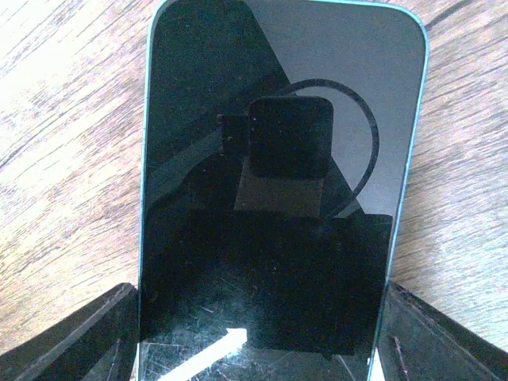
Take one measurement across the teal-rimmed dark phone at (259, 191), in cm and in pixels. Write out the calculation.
Actual size ≈ 7.0 cm
Edges: (142, 187), (403, 196)
Size in the image = sqrt((403 - 142)^2 + (196 - 187)^2) = 261 px
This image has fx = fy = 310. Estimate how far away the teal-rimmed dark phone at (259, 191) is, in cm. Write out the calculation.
Distance from the camera = focal length * actual size / size in the image = 310 * 7.0 / 261 = 8.3 cm
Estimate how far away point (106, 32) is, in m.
0.104
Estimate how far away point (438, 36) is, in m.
0.080
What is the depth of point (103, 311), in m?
0.074
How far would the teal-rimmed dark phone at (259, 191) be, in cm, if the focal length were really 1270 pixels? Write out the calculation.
Distance from the camera = focal length * actual size / size in the image = 1270 * 7.0 / 261 = 34.1 cm
